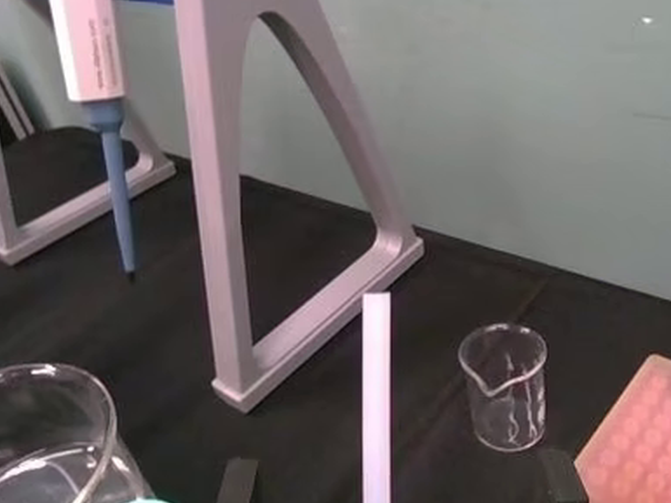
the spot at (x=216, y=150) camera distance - 31.7 cm
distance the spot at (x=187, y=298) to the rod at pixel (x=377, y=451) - 32.2 cm
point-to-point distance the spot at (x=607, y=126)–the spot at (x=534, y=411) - 41.4 cm
